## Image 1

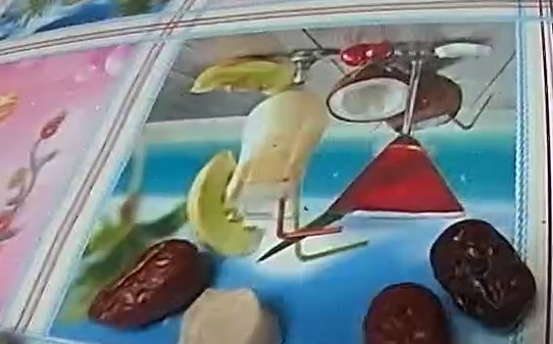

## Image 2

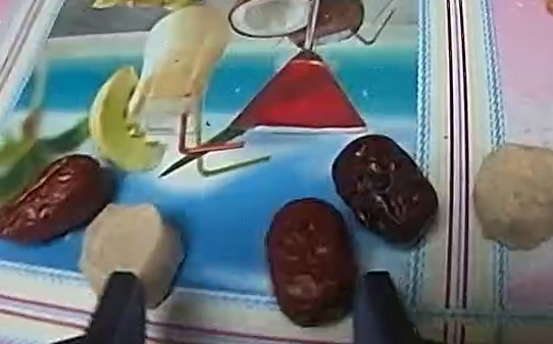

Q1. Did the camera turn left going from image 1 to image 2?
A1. no

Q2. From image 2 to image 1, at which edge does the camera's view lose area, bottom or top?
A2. bottom

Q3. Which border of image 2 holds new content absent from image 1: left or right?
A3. right

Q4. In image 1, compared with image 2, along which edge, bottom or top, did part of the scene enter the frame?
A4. top

